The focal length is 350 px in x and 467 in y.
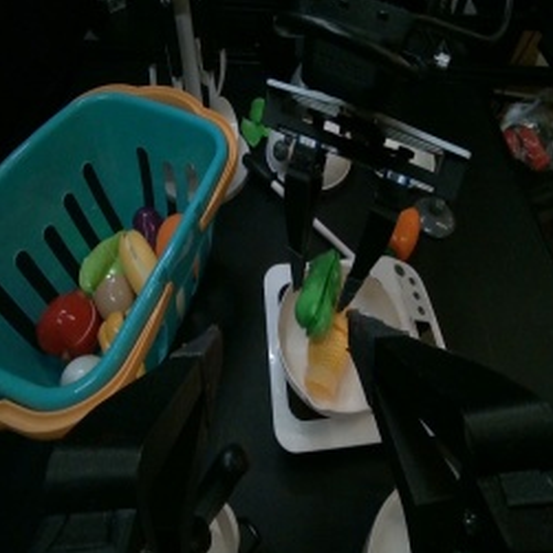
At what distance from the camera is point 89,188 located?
0.395 metres

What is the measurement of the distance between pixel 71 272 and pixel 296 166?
298mm

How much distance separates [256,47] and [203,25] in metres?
0.263

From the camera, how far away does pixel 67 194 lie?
0.374 meters

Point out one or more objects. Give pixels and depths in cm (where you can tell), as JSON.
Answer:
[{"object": "teal basket", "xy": [106, 241]}, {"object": "pea", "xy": [322, 289], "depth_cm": 29.2}]

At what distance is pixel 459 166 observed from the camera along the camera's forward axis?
189 mm

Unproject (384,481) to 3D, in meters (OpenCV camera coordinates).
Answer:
(0.098, 0.140, 0.310)

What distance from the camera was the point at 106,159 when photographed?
400 mm

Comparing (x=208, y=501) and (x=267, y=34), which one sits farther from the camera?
(x=267, y=34)

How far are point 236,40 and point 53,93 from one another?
13.10 inches

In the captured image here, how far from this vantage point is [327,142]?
0.713 feet

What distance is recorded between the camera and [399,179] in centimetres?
20.3

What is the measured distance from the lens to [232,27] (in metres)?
0.663

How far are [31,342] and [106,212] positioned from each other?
5.39 inches

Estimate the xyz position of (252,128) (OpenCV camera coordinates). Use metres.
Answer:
(-0.037, -0.168, 0.525)

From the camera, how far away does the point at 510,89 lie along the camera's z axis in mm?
651

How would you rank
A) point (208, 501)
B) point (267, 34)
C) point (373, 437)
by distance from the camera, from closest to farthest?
point (208, 501)
point (373, 437)
point (267, 34)

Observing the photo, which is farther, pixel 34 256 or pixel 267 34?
pixel 267 34
